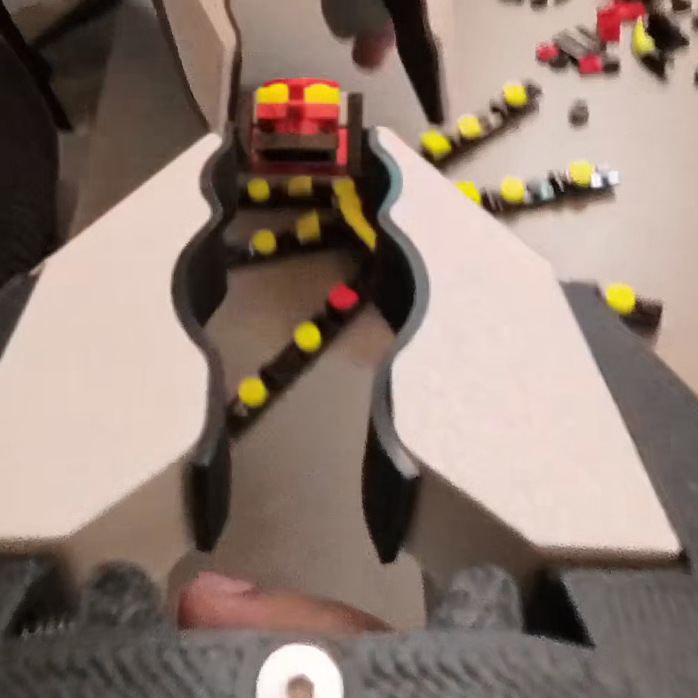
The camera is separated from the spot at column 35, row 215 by 26.9 cm.
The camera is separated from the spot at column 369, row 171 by 12.4 cm.
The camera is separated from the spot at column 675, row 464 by 7.6 cm.
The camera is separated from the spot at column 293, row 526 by 20.7 cm.
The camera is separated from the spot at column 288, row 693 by 5.8 cm.
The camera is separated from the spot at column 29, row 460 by 7.2 cm.
